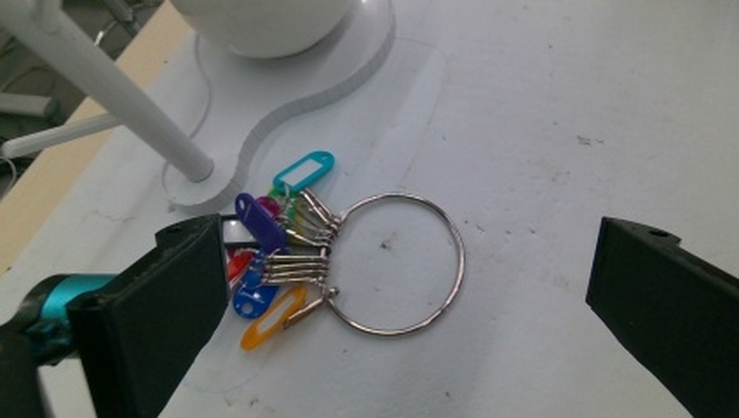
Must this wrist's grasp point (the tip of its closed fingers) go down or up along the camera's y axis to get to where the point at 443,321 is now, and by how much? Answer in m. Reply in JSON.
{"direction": "down", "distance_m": 0.055}

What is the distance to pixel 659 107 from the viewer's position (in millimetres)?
246

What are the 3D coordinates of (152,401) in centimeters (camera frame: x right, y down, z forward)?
(-3.6, 3.2, 6.2)

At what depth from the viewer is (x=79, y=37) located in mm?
159

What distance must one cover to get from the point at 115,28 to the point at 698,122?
164.5 centimetres

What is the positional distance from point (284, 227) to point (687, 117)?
0.869ft

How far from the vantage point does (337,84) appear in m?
0.275

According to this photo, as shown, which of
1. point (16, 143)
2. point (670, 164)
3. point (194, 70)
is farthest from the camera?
point (194, 70)

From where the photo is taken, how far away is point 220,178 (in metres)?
0.255

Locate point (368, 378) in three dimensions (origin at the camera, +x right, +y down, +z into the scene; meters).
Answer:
(-0.001, 0.091, 0.202)

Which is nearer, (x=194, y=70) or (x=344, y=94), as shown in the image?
(x=344, y=94)

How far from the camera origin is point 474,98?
0.883 ft

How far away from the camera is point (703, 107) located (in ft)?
0.793

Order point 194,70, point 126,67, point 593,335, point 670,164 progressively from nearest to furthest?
point 593,335 < point 670,164 < point 194,70 < point 126,67

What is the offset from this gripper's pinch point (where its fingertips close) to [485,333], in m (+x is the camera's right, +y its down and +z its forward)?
(0.053, 0.060, 0.090)

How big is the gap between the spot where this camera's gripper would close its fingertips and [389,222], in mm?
125

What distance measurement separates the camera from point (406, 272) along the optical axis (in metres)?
0.224

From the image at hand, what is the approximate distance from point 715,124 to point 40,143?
370 millimetres

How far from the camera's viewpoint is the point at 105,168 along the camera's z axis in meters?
0.289

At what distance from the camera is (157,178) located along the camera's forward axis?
27.8 centimetres

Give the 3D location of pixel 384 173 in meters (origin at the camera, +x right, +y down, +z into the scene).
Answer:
(0.010, -0.024, 0.254)

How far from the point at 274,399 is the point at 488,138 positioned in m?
0.207

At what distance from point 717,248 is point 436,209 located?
15.3 centimetres

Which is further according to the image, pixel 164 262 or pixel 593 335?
pixel 593 335

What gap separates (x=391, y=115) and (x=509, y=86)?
0.286 feet

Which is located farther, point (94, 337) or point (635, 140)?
point (635, 140)

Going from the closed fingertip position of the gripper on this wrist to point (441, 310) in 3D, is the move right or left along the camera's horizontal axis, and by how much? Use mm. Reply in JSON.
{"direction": "right", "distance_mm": 31}
